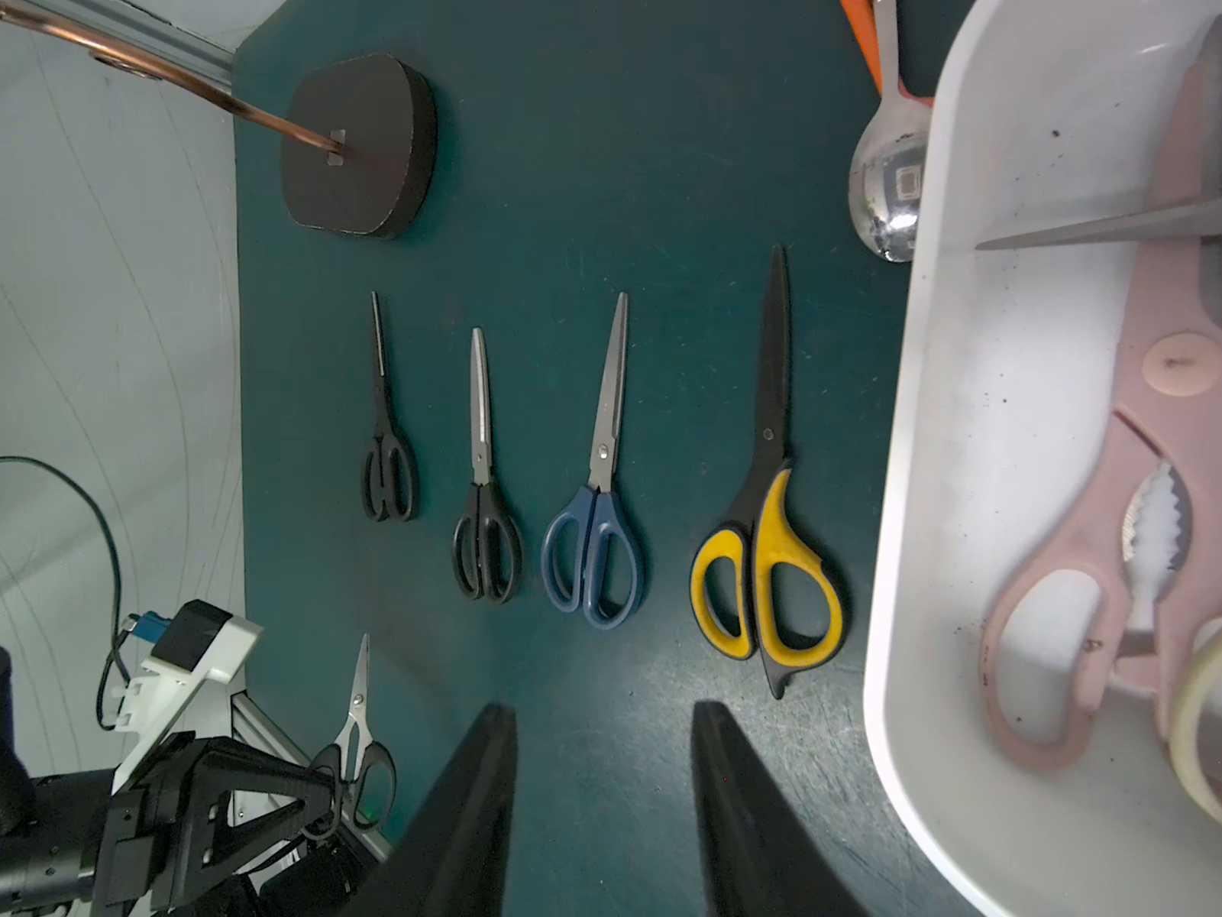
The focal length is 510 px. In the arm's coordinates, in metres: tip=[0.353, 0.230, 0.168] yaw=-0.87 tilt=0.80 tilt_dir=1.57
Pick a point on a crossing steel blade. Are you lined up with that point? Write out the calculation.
Crossing steel blade: at (1109, 227)
Spot straight below the gripper: (822, 588)
Gap right in the picture ≈ 0.083 m
Gap up in the picture ≈ 0.116 m
Picture right, in the arm's axes = (cos(yaw), sin(yaw)) = (cos(-0.87), sin(-0.87)) = (0.645, -0.764)
Picture up, in the arm's axes = (-sin(yaw), cos(yaw)) = (0.764, 0.645)
Move = gap right × picture right + gap up × picture up = 0.083 × (0.645, -0.764) + 0.116 × (0.764, 0.645) = (0.142, 0.011) m
New position = tip + move = (0.353, 0.230) + (0.142, 0.011) = (0.495, 0.241) m
Length of the move = √(0.142² + 0.011²) = 0.142 m
Lined up (within 0.02 m)? 0.142 ≥ 0.02, so no
